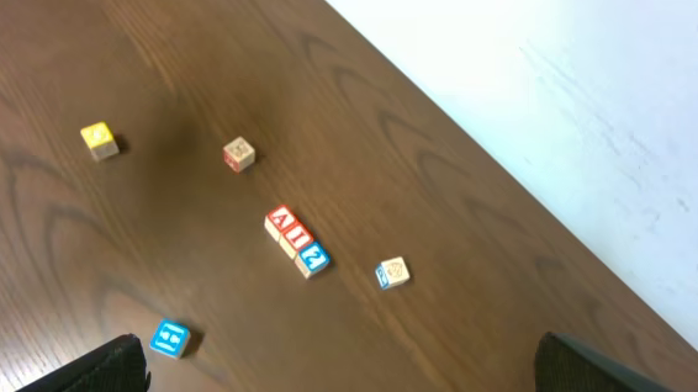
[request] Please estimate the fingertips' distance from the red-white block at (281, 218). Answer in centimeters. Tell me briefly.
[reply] About 41.6 centimeters from the red-white block at (281, 218).
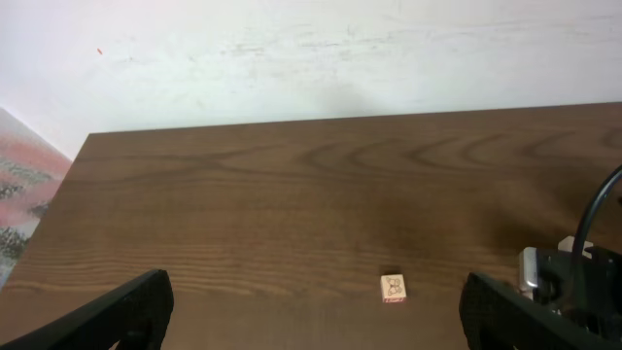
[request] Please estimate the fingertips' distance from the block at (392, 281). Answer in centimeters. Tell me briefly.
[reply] About 37.5 centimeters from the block at (392, 281).
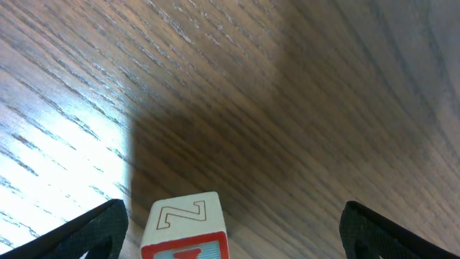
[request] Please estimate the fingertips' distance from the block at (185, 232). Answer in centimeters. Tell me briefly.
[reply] About 2.1 centimeters from the block at (185, 232).
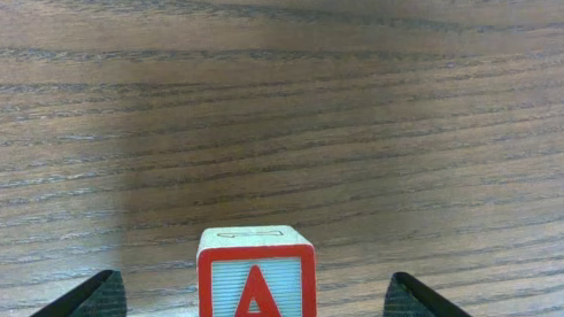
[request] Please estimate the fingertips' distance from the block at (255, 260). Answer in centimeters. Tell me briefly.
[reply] About 1.0 centimeters from the block at (255, 260).
